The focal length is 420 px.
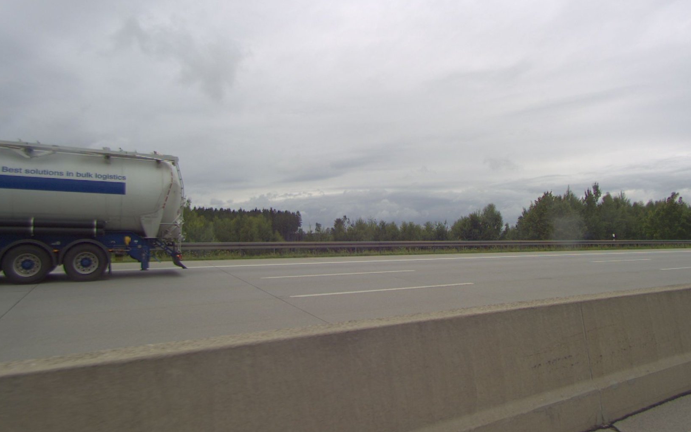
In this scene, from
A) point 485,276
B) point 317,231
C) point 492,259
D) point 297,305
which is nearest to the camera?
point 297,305

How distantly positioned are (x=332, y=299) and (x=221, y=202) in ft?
22.2

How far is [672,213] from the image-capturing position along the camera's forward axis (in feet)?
166

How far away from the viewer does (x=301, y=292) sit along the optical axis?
33.8ft

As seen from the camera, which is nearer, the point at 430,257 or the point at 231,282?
the point at 231,282

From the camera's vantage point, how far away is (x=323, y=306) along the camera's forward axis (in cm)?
873

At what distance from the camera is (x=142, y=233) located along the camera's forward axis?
43.5ft

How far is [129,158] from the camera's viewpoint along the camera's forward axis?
13.0 meters

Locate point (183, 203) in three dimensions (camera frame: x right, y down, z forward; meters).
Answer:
(-5.13, -0.39, 13.48)

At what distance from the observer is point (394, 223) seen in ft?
256

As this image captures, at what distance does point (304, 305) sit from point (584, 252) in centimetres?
2317

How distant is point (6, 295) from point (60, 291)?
3.18 ft

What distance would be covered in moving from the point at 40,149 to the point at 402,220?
69.6 meters

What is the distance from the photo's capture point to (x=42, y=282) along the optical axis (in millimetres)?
11239

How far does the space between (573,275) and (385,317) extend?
46.8 ft

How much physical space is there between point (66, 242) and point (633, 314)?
13701mm

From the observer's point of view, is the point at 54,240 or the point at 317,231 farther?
the point at 317,231

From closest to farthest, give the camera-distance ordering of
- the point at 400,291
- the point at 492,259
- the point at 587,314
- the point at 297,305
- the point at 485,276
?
the point at 587,314 < the point at 297,305 < the point at 400,291 < the point at 485,276 < the point at 492,259

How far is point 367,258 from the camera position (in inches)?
753

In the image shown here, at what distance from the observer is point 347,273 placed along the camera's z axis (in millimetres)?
14183

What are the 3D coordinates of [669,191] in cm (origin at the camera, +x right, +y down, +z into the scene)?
(4083, -300, 5133)

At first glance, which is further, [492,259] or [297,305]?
[492,259]

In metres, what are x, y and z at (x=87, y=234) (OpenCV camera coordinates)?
(-7.61, 0.52, 12.63)
